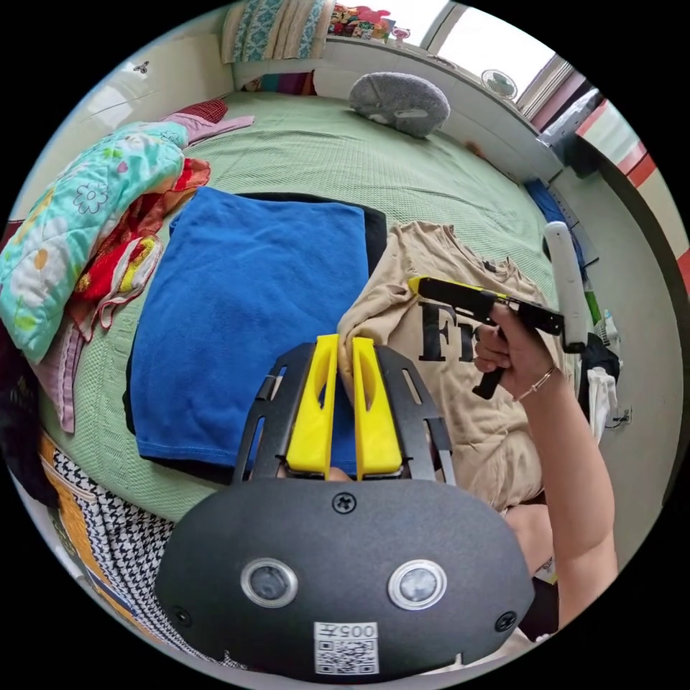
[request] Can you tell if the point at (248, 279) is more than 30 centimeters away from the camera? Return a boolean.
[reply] false
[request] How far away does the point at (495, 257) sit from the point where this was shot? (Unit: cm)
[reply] 37.0
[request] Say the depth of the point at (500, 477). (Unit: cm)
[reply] 25.6
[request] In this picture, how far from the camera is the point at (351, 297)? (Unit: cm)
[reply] 21.7
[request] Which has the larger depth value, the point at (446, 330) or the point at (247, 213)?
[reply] point at (446, 330)
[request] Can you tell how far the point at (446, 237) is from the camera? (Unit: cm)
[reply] 33.3
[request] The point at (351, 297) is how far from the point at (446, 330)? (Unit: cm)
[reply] 17.1
